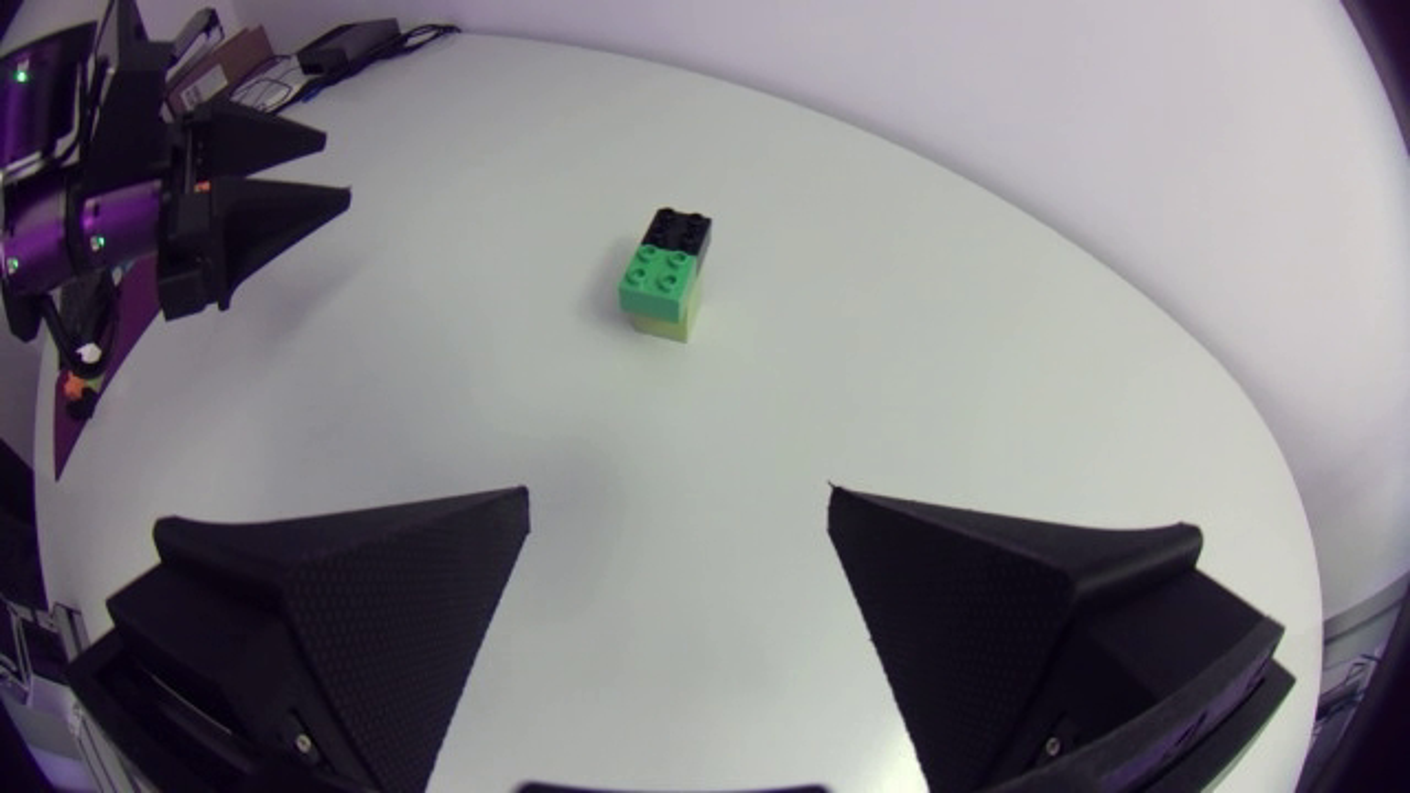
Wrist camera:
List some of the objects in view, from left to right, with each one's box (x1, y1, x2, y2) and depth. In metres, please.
- black power adapter: [297, 18, 401, 84], 0.543 m
- toy building block: [619, 245, 696, 324], 0.247 m
- toy building block: [630, 280, 703, 341], 0.283 m
- toy building block: [641, 207, 712, 267], 0.265 m

